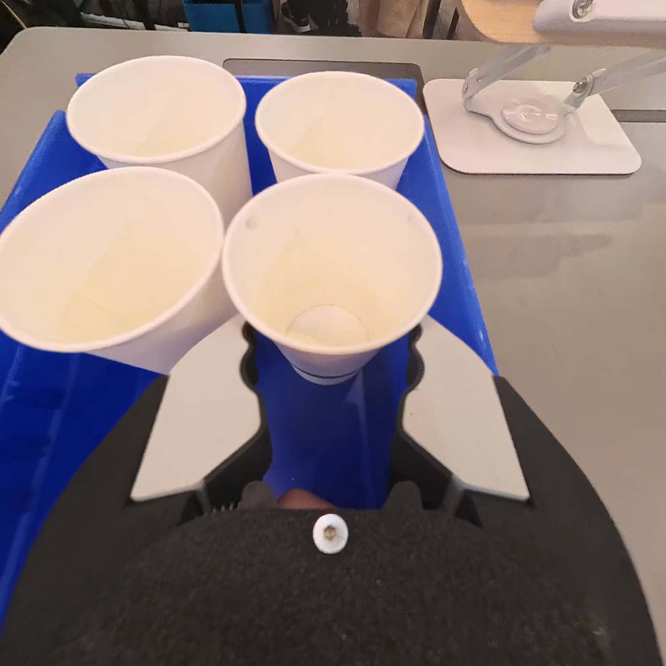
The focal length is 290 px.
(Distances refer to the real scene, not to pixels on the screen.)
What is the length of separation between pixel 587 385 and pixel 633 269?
135 millimetres

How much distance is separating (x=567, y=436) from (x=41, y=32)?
74.4cm

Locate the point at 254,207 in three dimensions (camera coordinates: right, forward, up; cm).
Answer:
(-3.3, 12.1, 5.3)

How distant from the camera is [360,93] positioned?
17.1 centimetres

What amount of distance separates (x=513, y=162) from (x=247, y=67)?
13.60 inches

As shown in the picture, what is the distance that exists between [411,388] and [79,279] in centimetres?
15.4

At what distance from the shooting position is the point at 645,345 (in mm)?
230

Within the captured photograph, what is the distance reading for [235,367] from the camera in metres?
0.091

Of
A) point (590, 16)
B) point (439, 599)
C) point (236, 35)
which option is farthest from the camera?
point (236, 35)

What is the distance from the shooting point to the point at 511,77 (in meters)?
0.375

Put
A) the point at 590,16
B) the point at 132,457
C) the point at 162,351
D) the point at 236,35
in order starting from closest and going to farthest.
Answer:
the point at 132,457 < the point at 162,351 < the point at 590,16 < the point at 236,35

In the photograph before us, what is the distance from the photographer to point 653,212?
0.948 feet

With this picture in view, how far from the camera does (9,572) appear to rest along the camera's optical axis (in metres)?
0.123

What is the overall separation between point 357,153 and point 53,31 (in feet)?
1.712

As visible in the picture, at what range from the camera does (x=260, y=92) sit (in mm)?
189

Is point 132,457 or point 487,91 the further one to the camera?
point 487,91

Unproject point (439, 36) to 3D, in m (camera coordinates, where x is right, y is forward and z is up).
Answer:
(0.679, 1.835, 1.892)

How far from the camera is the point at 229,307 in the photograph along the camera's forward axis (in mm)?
144

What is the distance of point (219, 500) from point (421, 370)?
0.065 metres

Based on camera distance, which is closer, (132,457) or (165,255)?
(132,457)

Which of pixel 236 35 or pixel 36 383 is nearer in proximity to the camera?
pixel 36 383

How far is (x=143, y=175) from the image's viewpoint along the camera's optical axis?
0.130m

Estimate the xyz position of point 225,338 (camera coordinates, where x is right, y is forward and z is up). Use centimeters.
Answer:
(-4.0, 10.5, -0.2)
